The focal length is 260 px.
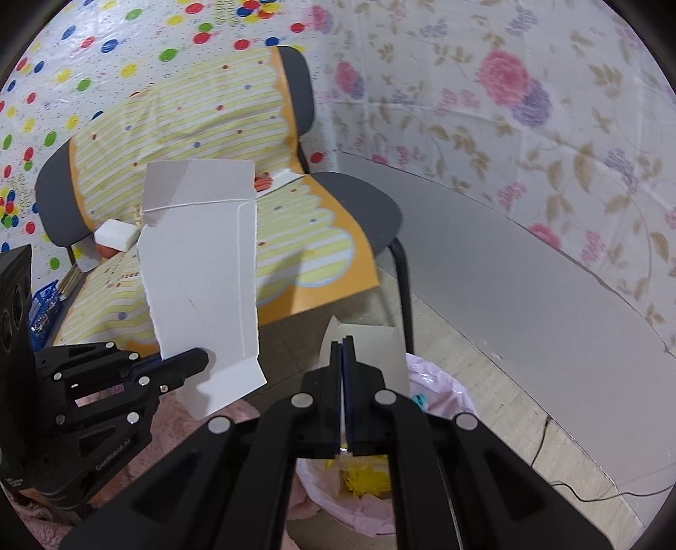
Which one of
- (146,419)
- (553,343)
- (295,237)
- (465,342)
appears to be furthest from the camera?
(465,342)

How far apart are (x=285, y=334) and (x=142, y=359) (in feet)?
2.29

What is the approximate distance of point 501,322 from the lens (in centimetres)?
55.3

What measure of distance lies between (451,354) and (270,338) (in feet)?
1.84

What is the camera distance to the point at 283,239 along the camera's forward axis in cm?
33.9

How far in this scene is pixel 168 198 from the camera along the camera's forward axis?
11.5 centimetres

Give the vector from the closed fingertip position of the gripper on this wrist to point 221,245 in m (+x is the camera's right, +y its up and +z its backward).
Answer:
(-0.072, 0.061, -0.018)

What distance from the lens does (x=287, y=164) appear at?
1.897 ft

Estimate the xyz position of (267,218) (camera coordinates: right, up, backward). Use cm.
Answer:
(-11.2, 10.7, -40.0)

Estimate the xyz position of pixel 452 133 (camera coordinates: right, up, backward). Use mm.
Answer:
(242, 318, -439)

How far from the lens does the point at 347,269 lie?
305 millimetres

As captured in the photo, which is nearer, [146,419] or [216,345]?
[146,419]

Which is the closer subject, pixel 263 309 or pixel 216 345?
pixel 216 345

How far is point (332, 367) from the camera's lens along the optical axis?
98mm

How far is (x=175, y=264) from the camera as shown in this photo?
5.05 inches

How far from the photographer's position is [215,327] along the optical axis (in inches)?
6.33

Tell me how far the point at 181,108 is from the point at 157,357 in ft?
1.84

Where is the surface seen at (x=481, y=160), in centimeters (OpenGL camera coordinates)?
(28.6, 24.7, -41.6)

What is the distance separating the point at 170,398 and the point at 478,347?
75.0cm

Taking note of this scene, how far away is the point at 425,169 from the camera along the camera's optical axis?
22.21 inches

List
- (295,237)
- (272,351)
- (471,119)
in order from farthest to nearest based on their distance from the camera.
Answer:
(272,351), (471,119), (295,237)

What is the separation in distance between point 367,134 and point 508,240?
1.619 feet

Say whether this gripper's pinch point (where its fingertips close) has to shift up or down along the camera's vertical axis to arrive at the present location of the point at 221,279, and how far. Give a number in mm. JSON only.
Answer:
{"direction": "up", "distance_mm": 41}

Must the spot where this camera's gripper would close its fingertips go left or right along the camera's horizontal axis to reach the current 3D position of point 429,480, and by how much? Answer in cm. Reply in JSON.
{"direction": "right", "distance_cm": 1.9}

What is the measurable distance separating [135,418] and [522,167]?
1.869 feet

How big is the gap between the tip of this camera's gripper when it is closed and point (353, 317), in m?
0.70
